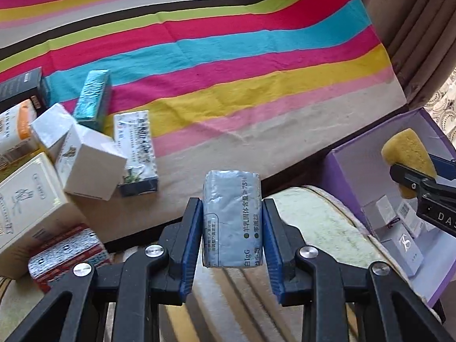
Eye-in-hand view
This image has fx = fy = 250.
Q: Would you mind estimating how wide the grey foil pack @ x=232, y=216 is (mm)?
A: Around 25 millimeters.
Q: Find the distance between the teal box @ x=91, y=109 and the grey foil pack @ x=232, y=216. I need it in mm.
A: Around 171 millimeters.
